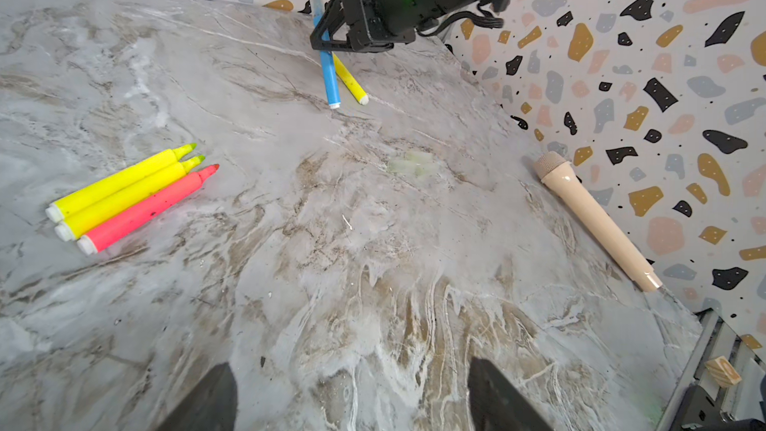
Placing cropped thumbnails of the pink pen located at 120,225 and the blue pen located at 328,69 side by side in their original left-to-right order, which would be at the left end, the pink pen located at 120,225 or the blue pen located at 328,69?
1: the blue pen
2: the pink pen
2
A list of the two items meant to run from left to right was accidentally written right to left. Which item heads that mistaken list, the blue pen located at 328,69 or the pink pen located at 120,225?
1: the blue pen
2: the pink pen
1
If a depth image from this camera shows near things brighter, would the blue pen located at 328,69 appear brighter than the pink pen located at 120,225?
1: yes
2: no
2
